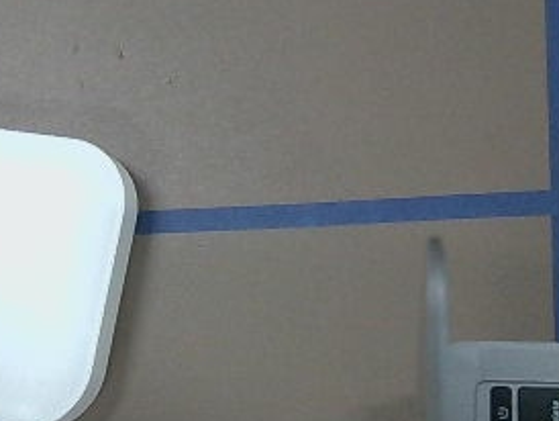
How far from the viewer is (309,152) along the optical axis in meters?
0.39

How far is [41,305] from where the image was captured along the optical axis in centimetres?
38.6

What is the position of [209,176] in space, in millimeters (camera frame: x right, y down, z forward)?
(-29, -14, 397)

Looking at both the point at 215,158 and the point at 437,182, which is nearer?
the point at 437,182

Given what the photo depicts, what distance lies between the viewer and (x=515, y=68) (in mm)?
376

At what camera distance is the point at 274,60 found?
40.2cm

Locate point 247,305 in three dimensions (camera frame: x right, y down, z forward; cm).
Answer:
(-1.3, 3.8, 38.0)

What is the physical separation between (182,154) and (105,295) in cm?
6.7

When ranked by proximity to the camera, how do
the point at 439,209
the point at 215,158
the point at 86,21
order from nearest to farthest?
the point at 439,209
the point at 215,158
the point at 86,21

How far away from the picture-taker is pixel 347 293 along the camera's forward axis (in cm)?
37.1

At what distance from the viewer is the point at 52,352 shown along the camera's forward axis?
1.248 feet

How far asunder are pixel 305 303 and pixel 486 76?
4.58 inches

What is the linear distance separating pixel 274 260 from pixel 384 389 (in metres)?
0.07

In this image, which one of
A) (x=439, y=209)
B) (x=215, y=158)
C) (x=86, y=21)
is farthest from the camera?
(x=86, y=21)

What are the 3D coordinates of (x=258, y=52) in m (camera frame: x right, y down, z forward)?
(-0.009, -0.066, 0.404)

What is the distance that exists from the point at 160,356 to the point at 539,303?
0.498ft

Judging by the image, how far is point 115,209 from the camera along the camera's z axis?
15.31 inches

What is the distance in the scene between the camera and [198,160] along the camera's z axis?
0.40 m

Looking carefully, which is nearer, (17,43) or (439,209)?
(439,209)

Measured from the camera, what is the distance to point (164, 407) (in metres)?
0.38

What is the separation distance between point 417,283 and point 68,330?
13.9 cm

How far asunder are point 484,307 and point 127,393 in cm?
14.7
